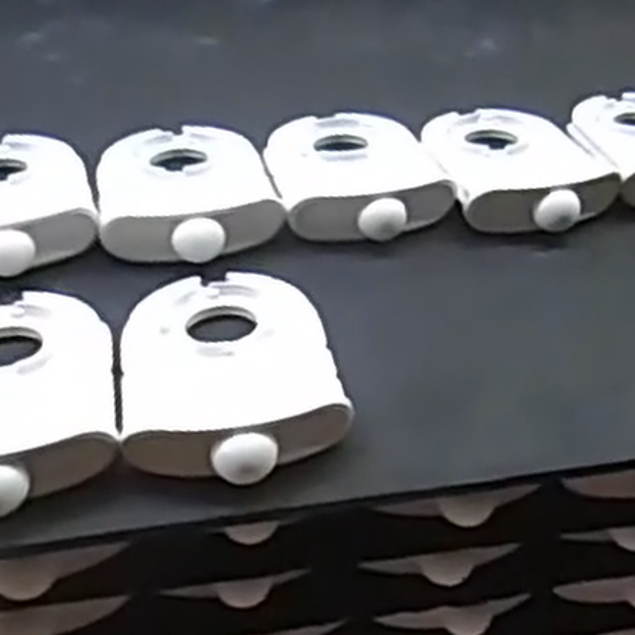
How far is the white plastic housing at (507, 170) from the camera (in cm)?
41.2
